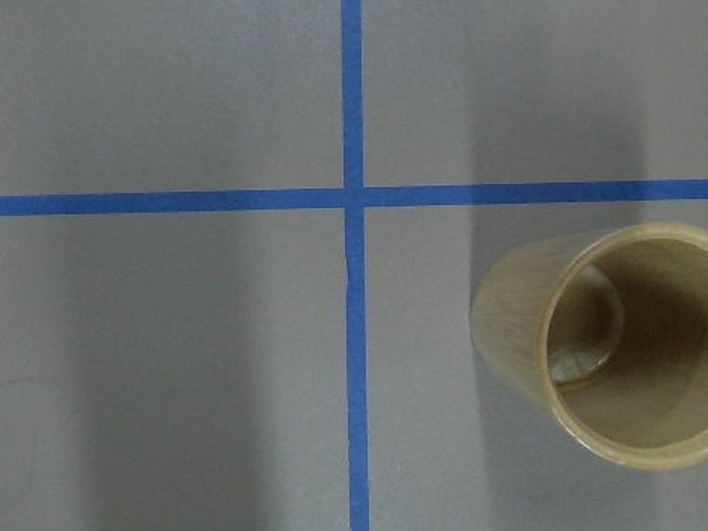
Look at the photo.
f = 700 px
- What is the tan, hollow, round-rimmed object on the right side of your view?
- It is a cup.
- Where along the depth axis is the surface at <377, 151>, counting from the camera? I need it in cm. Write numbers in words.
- Thirty-five centimetres.
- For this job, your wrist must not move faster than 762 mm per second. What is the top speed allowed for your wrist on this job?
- The top speed allowed is 762 mm per second.
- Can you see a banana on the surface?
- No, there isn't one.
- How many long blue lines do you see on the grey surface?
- There are two long blue lines.
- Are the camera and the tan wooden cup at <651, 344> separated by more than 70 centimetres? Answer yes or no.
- No.
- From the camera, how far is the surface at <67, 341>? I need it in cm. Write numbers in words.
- Thirty-five centimetres.
